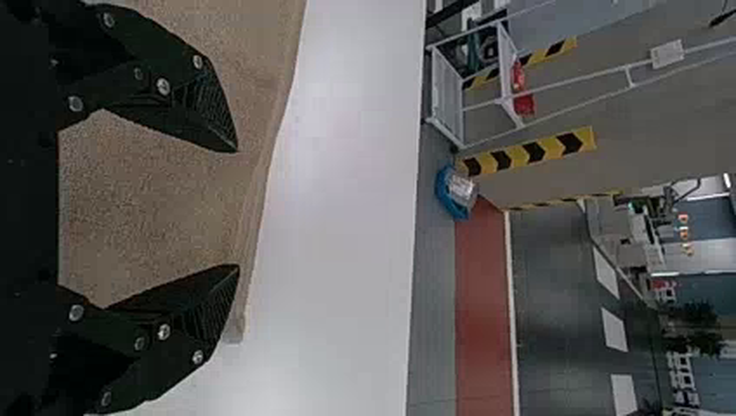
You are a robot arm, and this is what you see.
### Please determine how far apart the point at (474,354) and the point at (601,143) are. I need it in metres. Round it. Format: JSON
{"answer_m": 1.4}

### Estimate the distance that separates the point at (592,309) and the point at (278,96). I need it in metres. Round it. Format: JSON
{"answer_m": 6.0}

### distance from camera to the point at (488,354)? I need it in metres. Round it. Format: JSON
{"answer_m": 2.4}

### Looking at this photo, would you say the point at (632,169) is nearer to the camera than the point at (278,96)? Format: JSON
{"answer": false}

